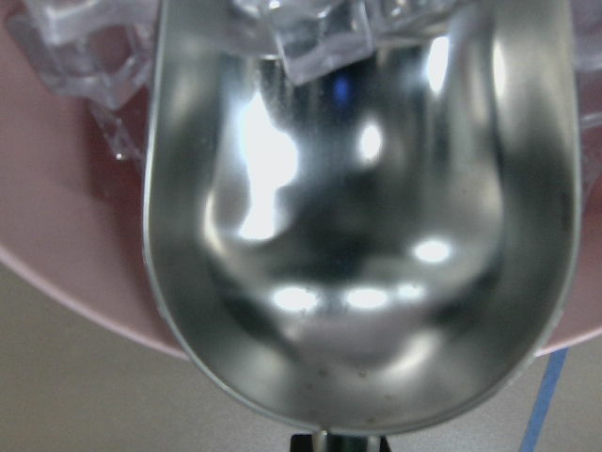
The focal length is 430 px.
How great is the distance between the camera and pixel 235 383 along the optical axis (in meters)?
0.11

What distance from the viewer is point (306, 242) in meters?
0.12

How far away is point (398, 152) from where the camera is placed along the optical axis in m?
0.11

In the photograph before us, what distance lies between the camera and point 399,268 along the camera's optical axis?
115 millimetres

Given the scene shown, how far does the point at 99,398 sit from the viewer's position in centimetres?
21.6

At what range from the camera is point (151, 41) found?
10.4cm

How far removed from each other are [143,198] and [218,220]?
0.02 metres

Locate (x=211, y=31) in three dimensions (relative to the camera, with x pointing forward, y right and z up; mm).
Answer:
(102, -21, 45)

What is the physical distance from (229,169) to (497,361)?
0.08 m

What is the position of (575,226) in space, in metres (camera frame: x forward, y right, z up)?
(0.104, 0.065, 0.000)

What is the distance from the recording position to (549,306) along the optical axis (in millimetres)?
103

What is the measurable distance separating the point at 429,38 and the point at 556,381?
0.766 feet

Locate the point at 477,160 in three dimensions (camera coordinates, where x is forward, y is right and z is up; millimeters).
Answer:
(107, 43, 16)

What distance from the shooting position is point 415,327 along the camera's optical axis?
11.3 cm

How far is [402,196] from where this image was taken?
0.11 m

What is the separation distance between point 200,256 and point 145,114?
4.4 centimetres

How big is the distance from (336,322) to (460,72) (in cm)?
6.9

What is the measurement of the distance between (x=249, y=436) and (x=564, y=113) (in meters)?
0.22
